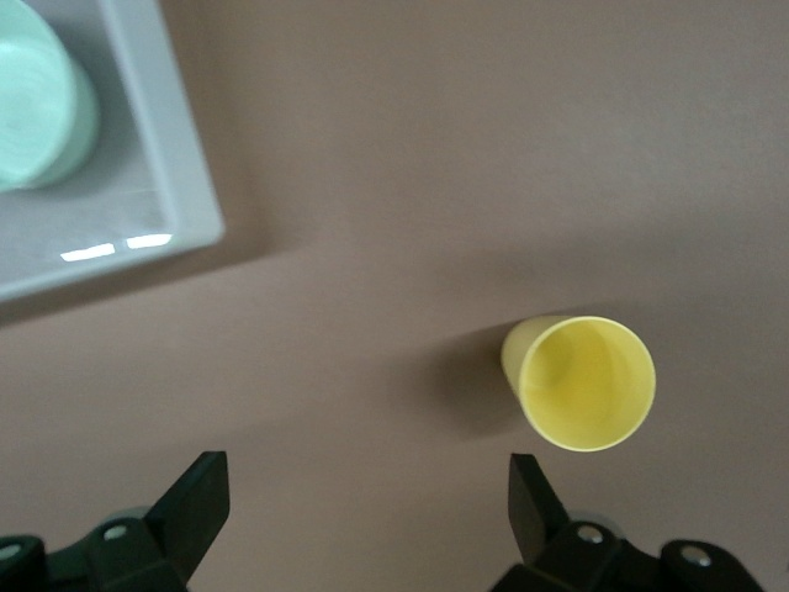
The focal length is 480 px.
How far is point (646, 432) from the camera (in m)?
0.35
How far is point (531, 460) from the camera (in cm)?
14.2
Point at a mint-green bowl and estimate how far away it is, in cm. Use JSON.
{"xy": [35, 111], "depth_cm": 31.9}
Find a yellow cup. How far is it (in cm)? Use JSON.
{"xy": [584, 382], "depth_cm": 31.3}
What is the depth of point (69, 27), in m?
0.32
